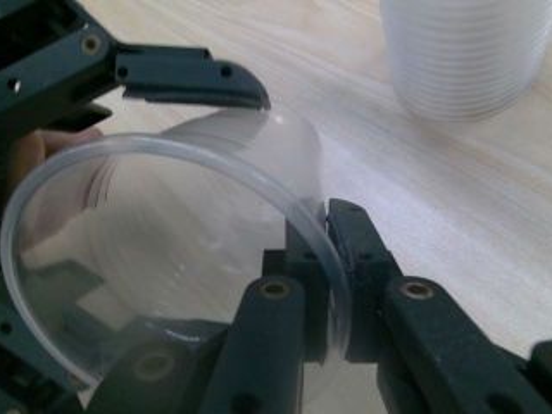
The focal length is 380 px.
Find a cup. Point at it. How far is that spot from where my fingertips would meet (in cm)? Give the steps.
Where the fingertips would meet: pixel (318, 228), depth ~ 11.2 cm
Cup: pixel (466, 47), depth ~ 14.2 cm
Ahead = object depth - fingertip depth = 14.2 - 11.2 = 3.0 cm
Right of the fingertips ~ 5.9 cm
Down from the fingertips ~ -6.7 cm
Distance = sqrt(ahead**2 + right**2 + down**2) = sqrt(3.0**2 + 5.9**2 + (-6.7)**2) = 9.4 cm
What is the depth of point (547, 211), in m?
0.16
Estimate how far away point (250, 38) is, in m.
0.25
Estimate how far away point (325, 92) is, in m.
0.22
